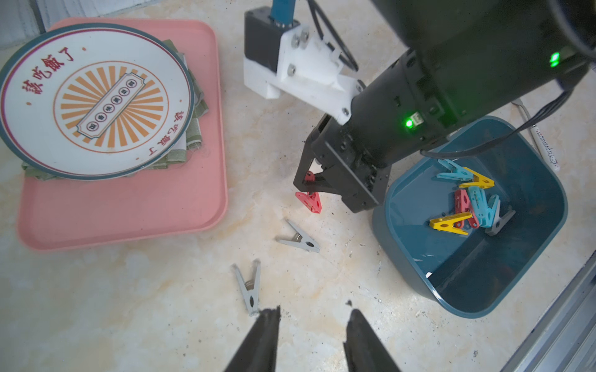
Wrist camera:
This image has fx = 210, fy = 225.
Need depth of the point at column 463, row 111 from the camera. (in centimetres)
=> 10.7 centimetres
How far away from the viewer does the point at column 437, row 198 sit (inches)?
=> 12.3 inches
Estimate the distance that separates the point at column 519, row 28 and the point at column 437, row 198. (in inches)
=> 10.5 inches
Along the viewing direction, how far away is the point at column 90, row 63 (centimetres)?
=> 26.4 centimetres
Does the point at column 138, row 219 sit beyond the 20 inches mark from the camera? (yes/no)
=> no
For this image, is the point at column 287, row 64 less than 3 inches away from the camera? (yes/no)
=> no
